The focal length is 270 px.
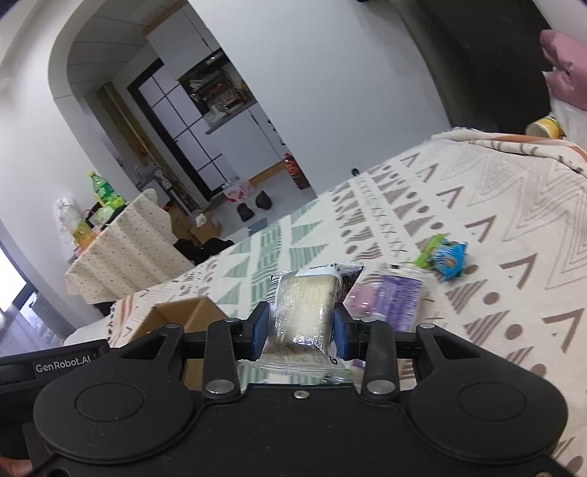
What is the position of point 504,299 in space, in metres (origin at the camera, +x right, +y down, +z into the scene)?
(0.194, 0.056, 0.204)

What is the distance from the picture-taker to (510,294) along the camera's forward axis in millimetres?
204

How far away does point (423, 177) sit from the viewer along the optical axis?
42.0cm

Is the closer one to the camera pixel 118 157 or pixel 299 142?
pixel 299 142

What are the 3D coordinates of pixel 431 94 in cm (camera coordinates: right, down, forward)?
(73.0, -82.1, 125.0)

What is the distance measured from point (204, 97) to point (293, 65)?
1.974 metres

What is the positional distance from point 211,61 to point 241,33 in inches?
60.81

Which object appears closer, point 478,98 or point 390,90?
point 478,98

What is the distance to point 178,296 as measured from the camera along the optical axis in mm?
645

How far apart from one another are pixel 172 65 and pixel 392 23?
2.245 metres

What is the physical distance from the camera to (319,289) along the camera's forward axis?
139 millimetres

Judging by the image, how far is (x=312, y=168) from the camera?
60.10 inches

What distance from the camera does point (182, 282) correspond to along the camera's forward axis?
0.687 metres

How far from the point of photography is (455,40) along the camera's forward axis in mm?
363

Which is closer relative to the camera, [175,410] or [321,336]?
[175,410]

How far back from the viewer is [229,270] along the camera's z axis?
593mm

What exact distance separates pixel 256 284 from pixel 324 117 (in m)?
1.160

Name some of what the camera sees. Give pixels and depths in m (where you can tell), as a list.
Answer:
- purple packet (399, 300): 0.249 m
- clear-wrapped pale cake packet (302, 312)
